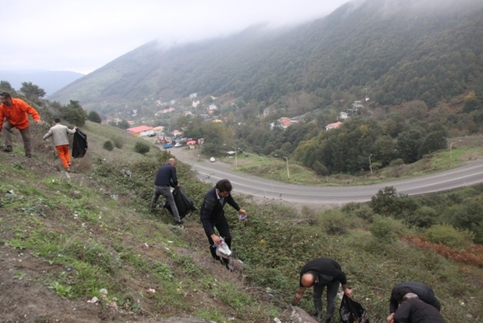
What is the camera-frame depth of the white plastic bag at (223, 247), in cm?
435.5
